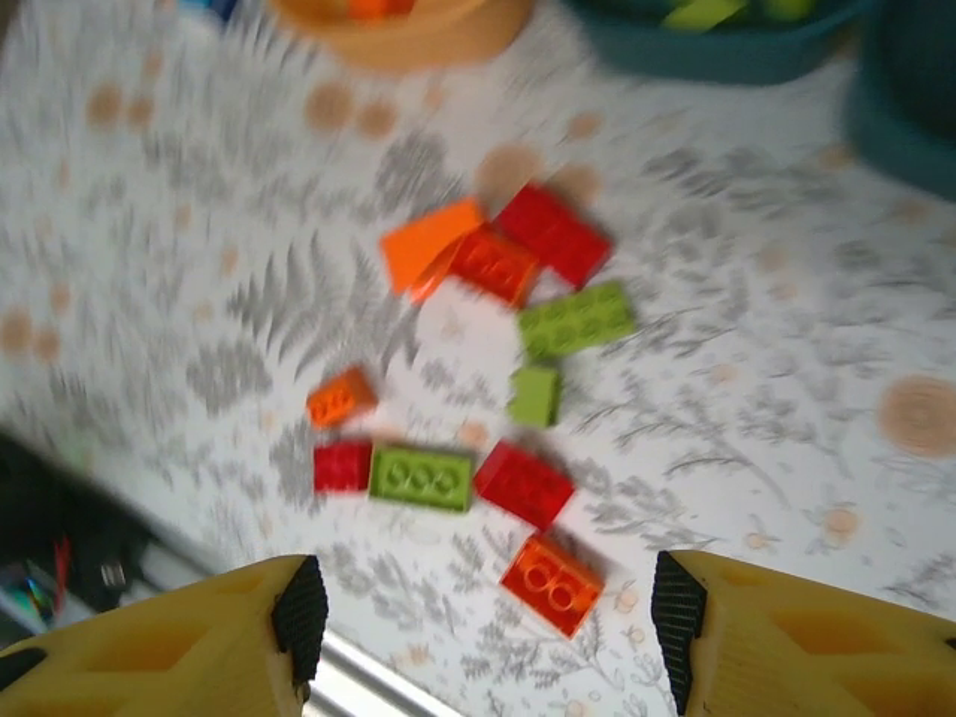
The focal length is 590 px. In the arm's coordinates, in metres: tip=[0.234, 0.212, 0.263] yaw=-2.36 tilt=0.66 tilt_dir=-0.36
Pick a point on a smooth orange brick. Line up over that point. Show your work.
Smooth orange brick: at (344, 396)
Where the gripper would land: (621, 484)
Error right in the picture ≈ -0.156 m
Error up in the picture ≈ 0.053 m
Picture right, in the arm's axes = (cos(yaw), sin(yaw)) = (cos(-2.36), sin(-2.36)) = (-0.710, -0.704)
Picture up, in the arm's axes = (-sin(yaw), cos(yaw)) = (0.704, -0.710)
Move = error right × picture right + error up × picture up = -0.156 × (-0.710, -0.704) + 0.053 × (0.704, -0.710) = (0.148, 0.072) m
Goal = tip + move = (0.234, 0.212) + (0.148, 0.072) = (0.382, 0.284) m
Distance to move = √(0.148² + 0.072²) = 0.165 m
Lined up already (within 0.02 m)? 0.165 ≥ 0.02, so no
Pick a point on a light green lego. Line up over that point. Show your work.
Light green lego: at (592, 317)
Where the gripper would land: (621, 484)
Error right in the picture ≈ -0.010 m
Error up in the picture ≈ 0.093 m
Picture right, in the arm's axes = (cos(yaw), sin(yaw)) = (cos(-2.36), sin(-2.36)) = (-0.710, -0.704)
Picture up, in the arm's axes = (-sin(yaw), cos(yaw)) = (0.704, -0.710)
Move = error right × picture right + error up × picture up = -0.010 × (-0.710, -0.704) + 0.093 × (0.704, -0.710) = (0.073, -0.059) m
Goal = tip + move = (0.234, 0.212) + (0.073, -0.059) = (0.307, 0.153) m
Distance to move = √(0.073² + (-0.059)²) = 0.094 m
Lined up already (within 0.02 m)? 0.094 ≥ 0.02, so no
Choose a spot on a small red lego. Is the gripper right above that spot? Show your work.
Small red lego: at (344, 463)
Where the gripper would land: (621, 484)
Error right in the picture ≈ -0.163 m
Error up in the picture ≈ 0.014 m
Picture right, in the arm's axes = (cos(yaw), sin(yaw)) = (cos(-2.36), sin(-2.36)) = (-0.710, -0.704)
Picture up, in the arm's axes = (-sin(yaw), cos(yaw)) = (0.704, -0.710)
Move = error right × picture right + error up × picture up = -0.163 × (-0.710, -0.704) + 0.014 × (0.704, -0.710) = (0.126, 0.105) m
Goal = tip + move = (0.234, 0.212) + (0.126, 0.105) = (0.360, 0.317) m
Distance to move = √(0.126² + 0.105²) = 0.164 m
Lined up (within 0.02 m)? 0.164 ≥ 0.02, so no
